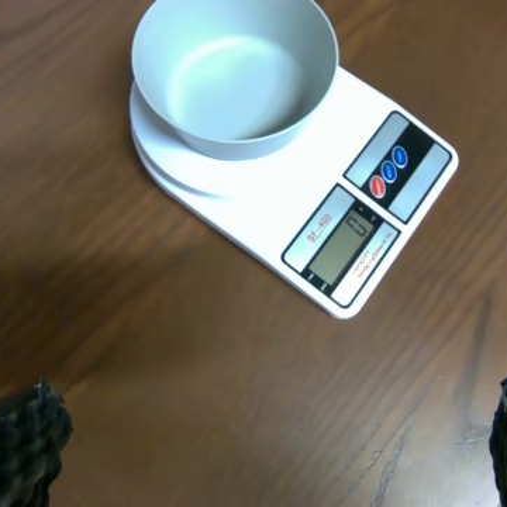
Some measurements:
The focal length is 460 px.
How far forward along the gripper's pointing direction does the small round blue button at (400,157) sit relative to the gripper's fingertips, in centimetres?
Still 25.1 centimetres.
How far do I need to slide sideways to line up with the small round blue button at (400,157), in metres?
It's 0.083 metres right.
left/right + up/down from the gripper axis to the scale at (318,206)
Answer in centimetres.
It's 2.4 centimetres right and 3.5 centimetres down in the gripper's frame.
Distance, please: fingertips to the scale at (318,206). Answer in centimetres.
roughly 22.4 centimetres
